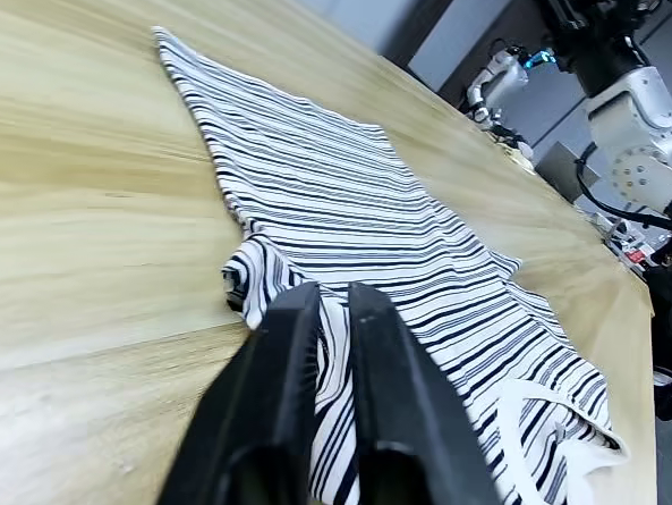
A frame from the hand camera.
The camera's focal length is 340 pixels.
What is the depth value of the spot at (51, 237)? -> 13.7cm
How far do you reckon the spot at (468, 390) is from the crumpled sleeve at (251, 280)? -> 15.3cm
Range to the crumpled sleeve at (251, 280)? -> 16.0cm
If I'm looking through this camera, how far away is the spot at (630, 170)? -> 33.5cm
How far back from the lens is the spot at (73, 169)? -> 16.4cm
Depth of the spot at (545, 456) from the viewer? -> 20.4cm
